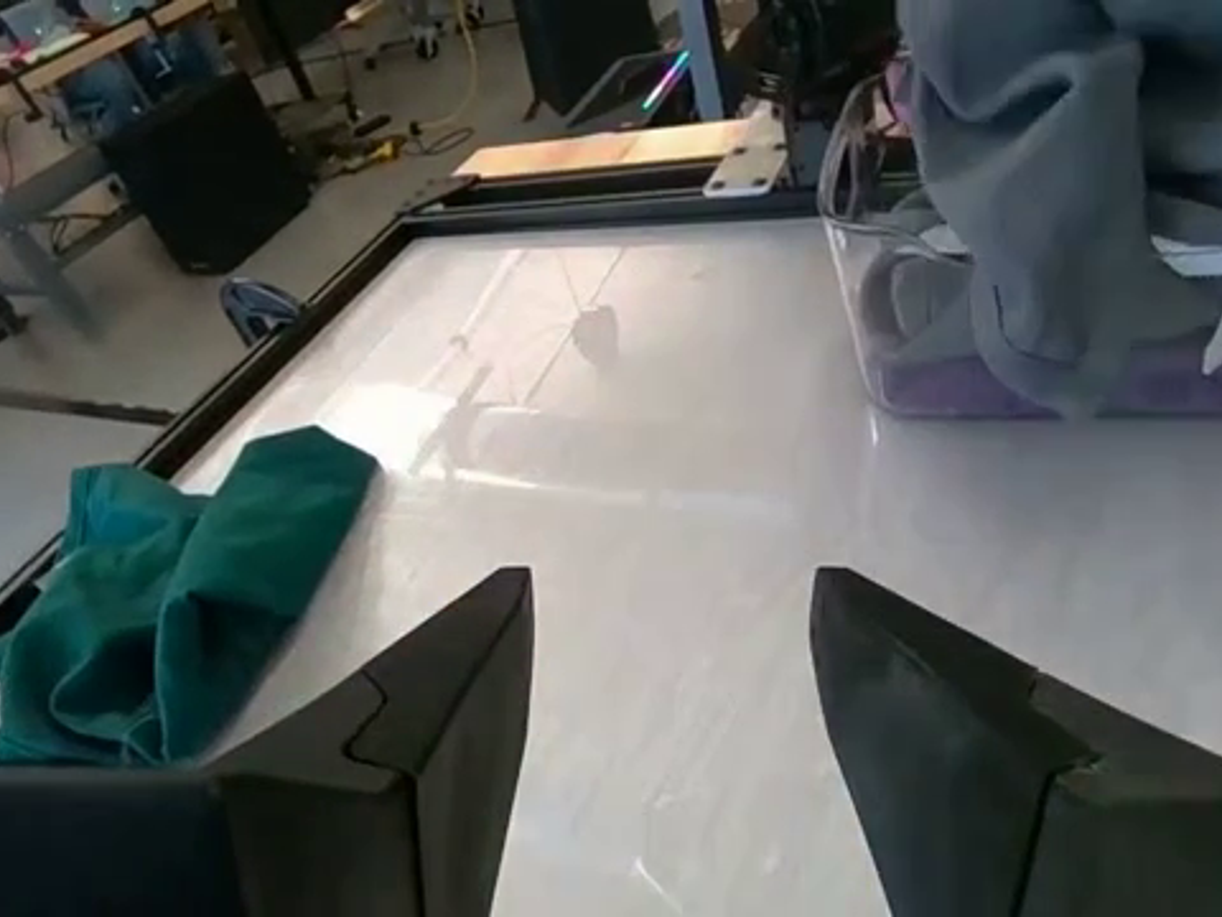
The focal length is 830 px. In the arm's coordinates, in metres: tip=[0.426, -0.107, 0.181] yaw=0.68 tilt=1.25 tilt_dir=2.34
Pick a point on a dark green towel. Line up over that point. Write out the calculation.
Dark green towel: pixel (169, 599)
Spot straight below the gripper: below the picture
Error right in the picture: about -0.238 m
Error up in the picture: about 0.163 m
Picture right, in the arm's axes = (cos(yaw), sin(yaw)) = (cos(0.68), sin(0.68)) = (0.778, 0.629)
Picture up, in the arm's axes = (-sin(yaw), cos(yaw)) = (-0.629, 0.778)
Move = error right * picture right + error up * picture up = -0.238 * (0.778, 0.629) + 0.163 * (-0.629, 0.778) = (-0.288, -0.023) m
Goal = tip + move = (0.426, -0.107) + (-0.288, -0.023) = (0.138, -0.130) m
Length of the move = sqrt((-0.288)^2 + (-0.023)^2) = 0.289 m
Lined up before moving (within 0.02 m)? 0.289 >= 0.02, so no
